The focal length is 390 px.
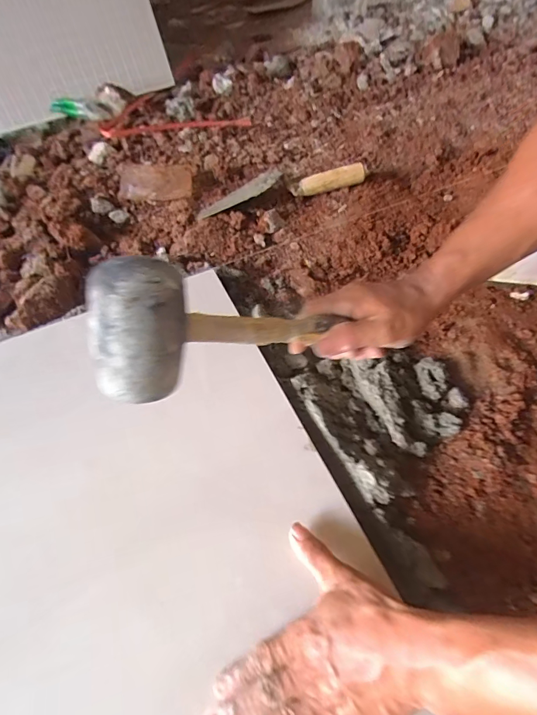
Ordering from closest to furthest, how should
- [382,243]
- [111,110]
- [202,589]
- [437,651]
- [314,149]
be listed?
[437,651], [202,589], [382,243], [314,149], [111,110]

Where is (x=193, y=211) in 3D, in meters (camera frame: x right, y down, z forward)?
(-0.134, -0.260, 0.696)

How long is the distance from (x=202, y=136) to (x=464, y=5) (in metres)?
1.071

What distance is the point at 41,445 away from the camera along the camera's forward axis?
1.352 feet

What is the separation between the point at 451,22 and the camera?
3.859 feet

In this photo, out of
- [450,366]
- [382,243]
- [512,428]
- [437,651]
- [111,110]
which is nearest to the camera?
[437,651]

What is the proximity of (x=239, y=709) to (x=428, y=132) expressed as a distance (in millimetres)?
987

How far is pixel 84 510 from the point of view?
1.231 feet

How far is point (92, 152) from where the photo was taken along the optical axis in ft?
2.739

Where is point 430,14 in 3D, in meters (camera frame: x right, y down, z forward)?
(0.505, -1.071, 1.221)

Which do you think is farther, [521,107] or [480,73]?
[480,73]

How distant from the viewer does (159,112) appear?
0.902 m

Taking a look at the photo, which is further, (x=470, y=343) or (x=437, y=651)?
(x=470, y=343)

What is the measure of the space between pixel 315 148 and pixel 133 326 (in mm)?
747

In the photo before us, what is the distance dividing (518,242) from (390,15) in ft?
4.432

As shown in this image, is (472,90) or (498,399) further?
(472,90)

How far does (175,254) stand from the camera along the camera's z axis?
0.654 m

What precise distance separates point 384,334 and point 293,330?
78 millimetres

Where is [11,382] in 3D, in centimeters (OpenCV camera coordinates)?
(-29.9, 3.0, 45.5)

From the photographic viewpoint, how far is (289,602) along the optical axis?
324 millimetres

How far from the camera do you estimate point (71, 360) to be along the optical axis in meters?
0.476

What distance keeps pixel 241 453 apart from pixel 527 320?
1.410 ft

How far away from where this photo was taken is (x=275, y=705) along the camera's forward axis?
0.907 feet
